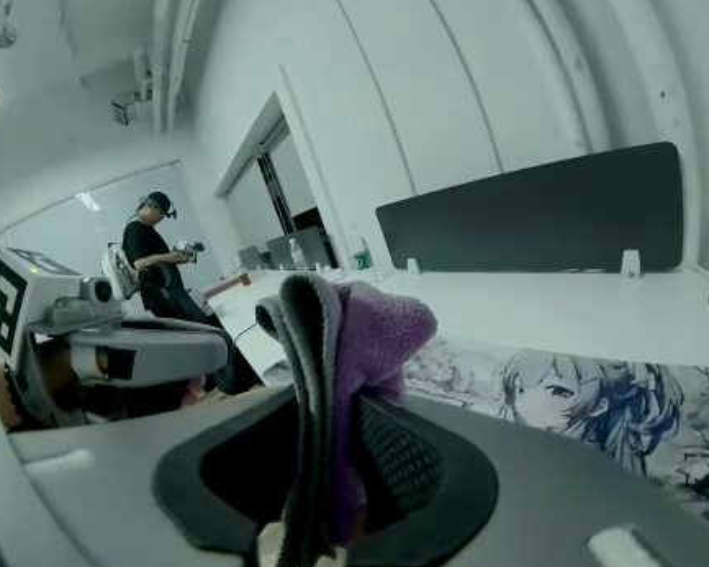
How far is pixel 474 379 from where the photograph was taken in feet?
1.16

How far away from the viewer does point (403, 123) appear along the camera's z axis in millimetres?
722

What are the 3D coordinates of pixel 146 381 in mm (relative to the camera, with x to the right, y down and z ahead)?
(-116, 58, 109)

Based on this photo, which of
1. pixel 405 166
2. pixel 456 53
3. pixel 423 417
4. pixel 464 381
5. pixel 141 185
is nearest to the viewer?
pixel 423 417

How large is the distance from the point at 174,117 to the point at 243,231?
1634mm

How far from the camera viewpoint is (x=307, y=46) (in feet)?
2.58

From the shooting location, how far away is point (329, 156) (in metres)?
1.03

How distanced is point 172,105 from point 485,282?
10.374 ft

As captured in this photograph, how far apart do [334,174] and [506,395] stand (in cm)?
104.2

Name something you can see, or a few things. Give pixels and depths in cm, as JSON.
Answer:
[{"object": "purple-and-grey fuzzy folded cloth", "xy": [347, 330], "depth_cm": 10.1}]

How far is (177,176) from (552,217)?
3.42 meters

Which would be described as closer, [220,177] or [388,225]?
[388,225]

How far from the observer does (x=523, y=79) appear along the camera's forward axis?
1.407ft

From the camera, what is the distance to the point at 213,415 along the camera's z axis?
0.07m

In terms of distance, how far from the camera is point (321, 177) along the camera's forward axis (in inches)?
44.31

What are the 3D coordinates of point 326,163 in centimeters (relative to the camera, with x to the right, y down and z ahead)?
(-12.4, -56.1, 106.4)

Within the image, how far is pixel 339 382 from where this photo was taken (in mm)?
96

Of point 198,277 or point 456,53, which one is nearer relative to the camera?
point 456,53
